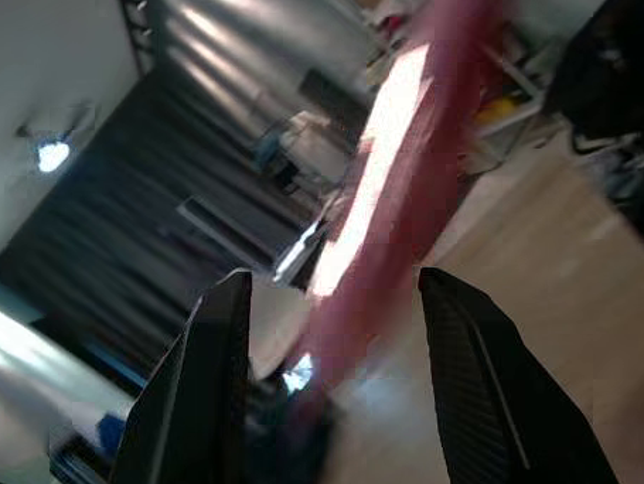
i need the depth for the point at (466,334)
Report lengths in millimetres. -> 84 mm, roughly.
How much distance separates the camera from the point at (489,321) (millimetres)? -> Its depth is about 86 mm.
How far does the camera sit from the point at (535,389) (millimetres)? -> 76 mm.
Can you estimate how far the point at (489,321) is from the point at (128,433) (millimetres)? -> Best guess: 52 mm.
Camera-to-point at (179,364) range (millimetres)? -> About 76 mm from the camera.
